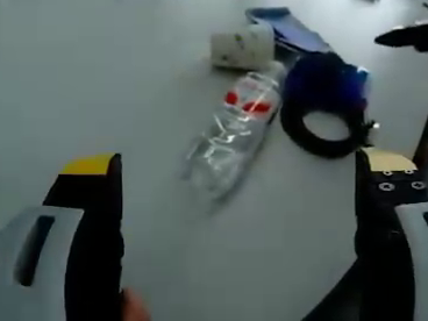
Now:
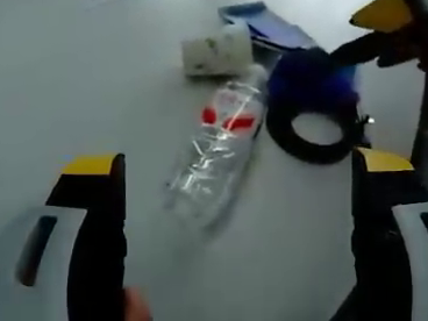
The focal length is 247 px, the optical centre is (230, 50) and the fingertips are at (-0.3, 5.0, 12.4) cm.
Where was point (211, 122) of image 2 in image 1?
[232, 103]
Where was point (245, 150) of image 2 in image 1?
[260, 133]
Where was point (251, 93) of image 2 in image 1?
[270, 85]
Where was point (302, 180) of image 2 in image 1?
[310, 170]
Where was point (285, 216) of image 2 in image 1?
[289, 200]
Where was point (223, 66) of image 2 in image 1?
[247, 61]
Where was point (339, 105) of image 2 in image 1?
[349, 107]
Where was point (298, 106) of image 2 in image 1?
[310, 104]
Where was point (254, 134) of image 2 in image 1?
[269, 120]
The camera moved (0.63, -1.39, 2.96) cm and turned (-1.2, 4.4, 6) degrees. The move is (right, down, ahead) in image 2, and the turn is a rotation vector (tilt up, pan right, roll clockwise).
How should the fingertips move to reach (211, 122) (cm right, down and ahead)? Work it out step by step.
In image 1: (232, 103)
Lens distortion: small
With the camera's turn undone = (232, 103) rotated by (1.2, -4.4, -6) degrees = (218, 98)
Disparity in y = 98 - 122 = -24 px
Pixels from centre = 98 - 50 = 48 px
Depth = (focal length * move down - pixels from centre * move ahead) / disparity = (247 * (-1.39) - 48 * 2.96) / (-24) = (-343.33 - 142.08) / (-24) = -485.41 / (-24) = 20.2 cm
Right of the camera ~ -1.7 cm
Down from the camera ~ 6.1 cm
Offset = (right, down, depth) - fingertips = (-1.7, 6.1, 20.2) - (-0.3, 5.0, 12.4) = (-1.4, 1.1, 7.8) cm
Between the fingers? no
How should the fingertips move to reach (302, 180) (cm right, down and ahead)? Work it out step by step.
In image 1: (310, 170)
Lens distortion: too large to triangulate
Depth ~ 21.2 cm
Right of the camera ~ 7.1 cm
Down from the camera ~ 12.8 cm
Offset = (right, down, depth) - fingertips = (7.1, 12.8, 21.2) - (-0.3, 5.0, 12.4) = (7.4, 7.8, 8.8) cm
Between the fingers? no
